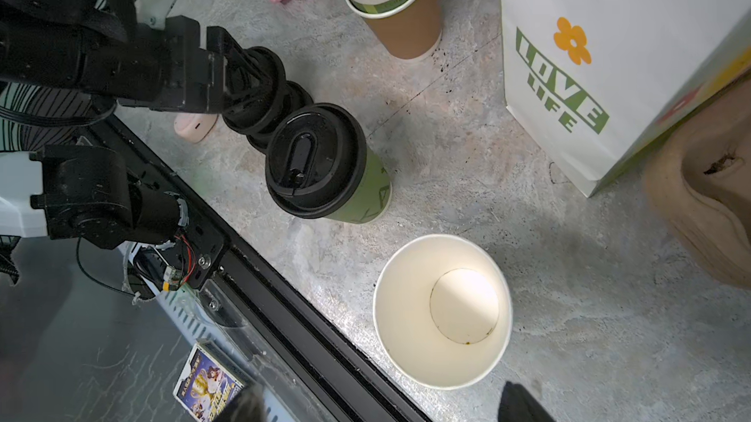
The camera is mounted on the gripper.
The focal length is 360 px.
Q: An arm moving in from the image's right side grabs the first object it reaches horizontally. Which is it, the black sip lid at <316, 155> or the cup at <440, 303>?
A: the cup
Q: After swapping the positions of the cup at <440, 303> and the black sip lid at <316, 155> in an editor, which side of the black sip lid at <316, 155> is the cup at <440, 303> on, right or left?
A: left
